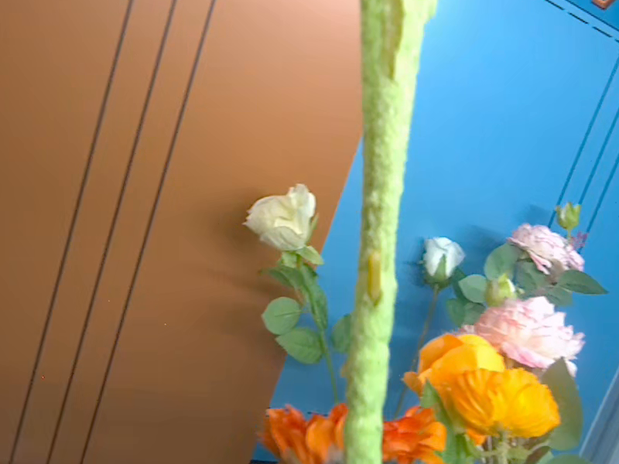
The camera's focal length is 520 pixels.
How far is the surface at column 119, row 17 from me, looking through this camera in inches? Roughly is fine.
21 in
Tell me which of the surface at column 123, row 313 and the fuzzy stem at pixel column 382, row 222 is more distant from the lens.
the surface at column 123, row 313
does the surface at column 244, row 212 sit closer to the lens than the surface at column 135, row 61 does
no
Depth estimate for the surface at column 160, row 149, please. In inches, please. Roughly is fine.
23 in
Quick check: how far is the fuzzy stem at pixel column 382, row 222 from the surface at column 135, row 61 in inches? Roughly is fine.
21 in
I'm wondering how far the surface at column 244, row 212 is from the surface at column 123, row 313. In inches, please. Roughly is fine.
7 in
